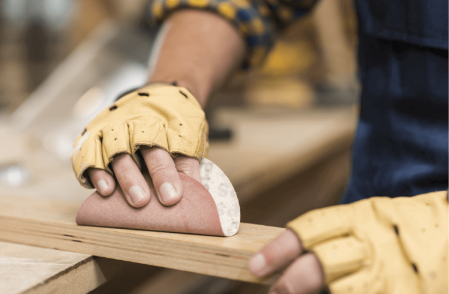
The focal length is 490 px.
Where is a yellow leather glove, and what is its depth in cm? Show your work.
Position in the image: (142, 128)
Edges: (73, 150), (202, 110)
Size in the image = sqrt((202 - 73)^2 + (150 - 110)^2) = 135 px
True size: about 10.2 cm
Distance = focal length * true size / size in the image = 490 * 10.2 / 135 = 37.0 cm
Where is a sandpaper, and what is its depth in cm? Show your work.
Position in the image: (175, 215)
Edges: (77, 215), (237, 202)
Size in the image = sqrt((237 - 77)^2 + (215 - 202)^2) = 161 px
True size: about 11.7 cm
Distance = focal length * true size / size in the image = 490 * 11.7 / 161 = 35.6 cm
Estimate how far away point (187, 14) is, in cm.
48.7
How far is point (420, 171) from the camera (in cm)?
40.3
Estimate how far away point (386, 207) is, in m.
0.32
